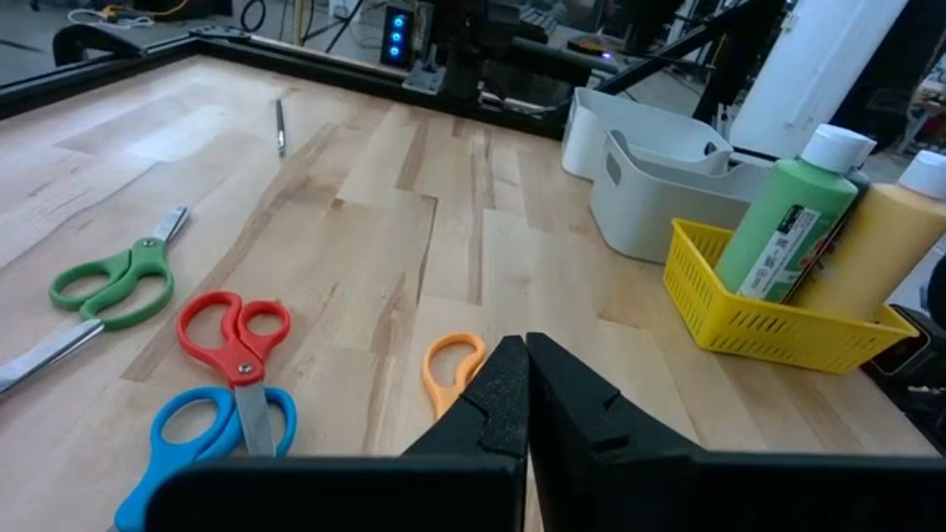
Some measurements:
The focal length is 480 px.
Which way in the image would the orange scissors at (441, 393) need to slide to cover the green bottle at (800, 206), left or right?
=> right
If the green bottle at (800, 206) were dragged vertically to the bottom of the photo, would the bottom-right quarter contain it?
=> yes
